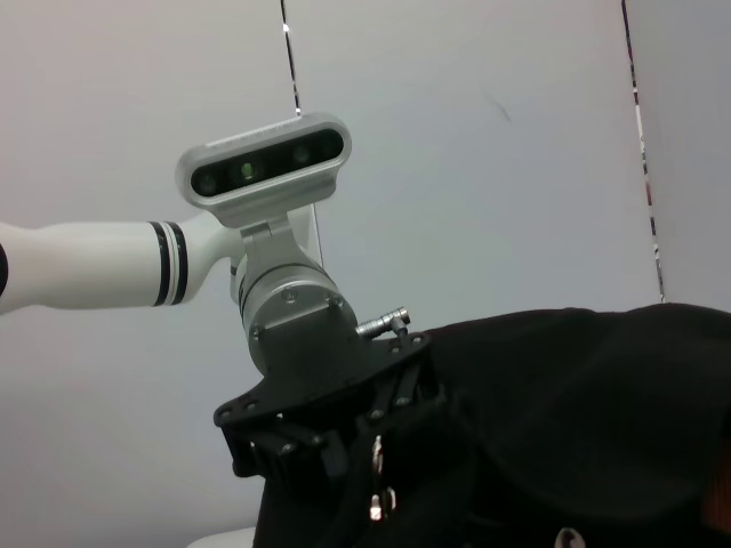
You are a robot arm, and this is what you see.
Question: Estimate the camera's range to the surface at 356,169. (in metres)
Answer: approximately 0.790m

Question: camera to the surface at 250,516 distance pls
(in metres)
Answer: approximately 0.799m

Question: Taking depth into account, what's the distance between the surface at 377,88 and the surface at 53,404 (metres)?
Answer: approximately 0.503m

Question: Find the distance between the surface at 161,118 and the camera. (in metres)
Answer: approximately 0.762m

